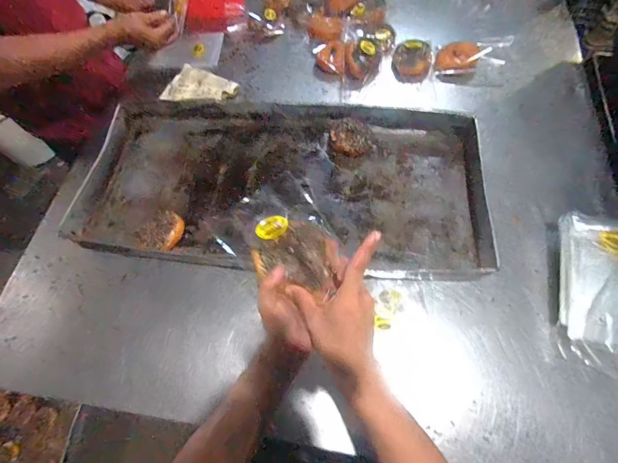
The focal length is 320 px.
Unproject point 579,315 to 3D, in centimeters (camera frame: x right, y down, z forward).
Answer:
(44.2, 13.7, 52.3)

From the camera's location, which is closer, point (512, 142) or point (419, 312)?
point (419, 312)

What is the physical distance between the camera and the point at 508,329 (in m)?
0.560

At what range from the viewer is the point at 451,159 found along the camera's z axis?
2.307 ft

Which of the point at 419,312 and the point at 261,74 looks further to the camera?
the point at 261,74

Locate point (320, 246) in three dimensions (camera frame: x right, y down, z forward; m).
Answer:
(0.013, 0.018, 0.379)

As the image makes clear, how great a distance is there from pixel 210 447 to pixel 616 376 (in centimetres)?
62.2

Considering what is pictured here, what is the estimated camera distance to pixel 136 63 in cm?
78.5

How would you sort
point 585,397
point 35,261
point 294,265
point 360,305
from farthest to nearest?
point 35,261, point 585,397, point 294,265, point 360,305

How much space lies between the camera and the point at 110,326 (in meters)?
0.610

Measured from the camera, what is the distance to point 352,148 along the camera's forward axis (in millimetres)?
688

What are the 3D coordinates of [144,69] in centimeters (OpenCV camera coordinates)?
(-41.3, -40.6, 80.1)

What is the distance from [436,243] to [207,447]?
500 mm

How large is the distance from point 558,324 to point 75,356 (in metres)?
0.856

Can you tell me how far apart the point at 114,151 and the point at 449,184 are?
74.0cm

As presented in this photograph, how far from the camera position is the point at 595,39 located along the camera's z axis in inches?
34.11

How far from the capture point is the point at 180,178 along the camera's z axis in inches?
29.10

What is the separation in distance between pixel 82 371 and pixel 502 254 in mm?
806

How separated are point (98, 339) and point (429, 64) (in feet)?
3.193

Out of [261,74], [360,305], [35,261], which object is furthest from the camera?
[261,74]

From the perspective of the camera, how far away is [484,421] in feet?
1.680

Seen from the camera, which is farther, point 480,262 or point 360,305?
point 480,262

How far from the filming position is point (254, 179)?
28.05 inches
